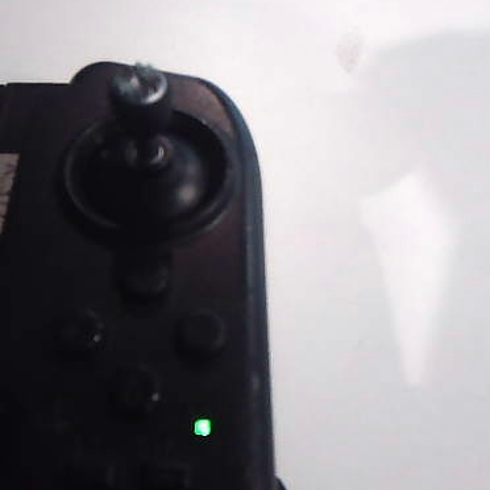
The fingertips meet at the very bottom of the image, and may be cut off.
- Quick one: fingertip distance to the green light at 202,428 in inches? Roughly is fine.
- 1 inch
